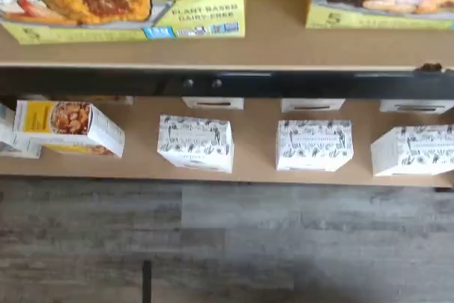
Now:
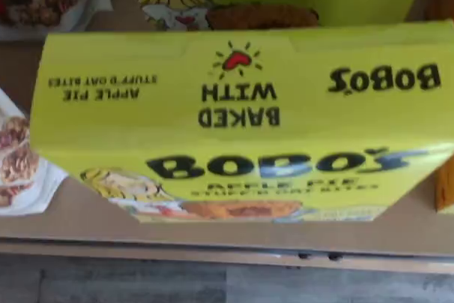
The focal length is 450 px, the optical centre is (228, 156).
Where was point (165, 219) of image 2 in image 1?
[38, 30]
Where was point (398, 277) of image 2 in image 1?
[346, 192]
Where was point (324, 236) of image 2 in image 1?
[199, 53]
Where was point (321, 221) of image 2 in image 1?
[196, 39]
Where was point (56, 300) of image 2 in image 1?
[14, 220]
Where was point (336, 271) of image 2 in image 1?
[286, 187]
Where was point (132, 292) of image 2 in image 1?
[90, 212]
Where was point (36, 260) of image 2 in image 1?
out of view
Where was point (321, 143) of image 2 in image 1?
out of view
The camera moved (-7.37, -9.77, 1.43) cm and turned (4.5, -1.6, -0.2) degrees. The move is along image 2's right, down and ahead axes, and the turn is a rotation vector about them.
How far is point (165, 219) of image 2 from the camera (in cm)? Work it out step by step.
Match in image 1: (38, 30)
Lens distortion: small
Corrected for the turn = (38, 30) rotated by (-4.5, 1.6, 0.2) degrees = (56, 68)
Disparity in y = 68 - 219 = -151 px
Pixels from centre = 68 - 156 = -88 px
Depth = (focal length * move down - pixels from centre * move ahead) / disparity = (450 * (-9.77) - (-88) * 1.43) / (-151) = (-4396.5 - (-125.84)) / (-151) = -4270.66 / (-151) = 28.3 cm
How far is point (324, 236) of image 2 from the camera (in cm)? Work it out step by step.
Match in image 1: (199, 53)
Lens distortion: small
Corrected for the turn = (199, 53) rotated by (-4.5, 1.6, 0.2) degrees = (212, 90)
Disparity in y = 90 - 236 = -146 px
Pixels from centre = 90 - 156 = -66 px
Depth = (focal length * move down - pixels from centre * move ahead) / disparity = (450 * (-9.77) - (-66) * 1.43) / (-146) = (-4396.5 - (-94.38)) / (-146) = -4302.12 / (-146) = 29.5 cm
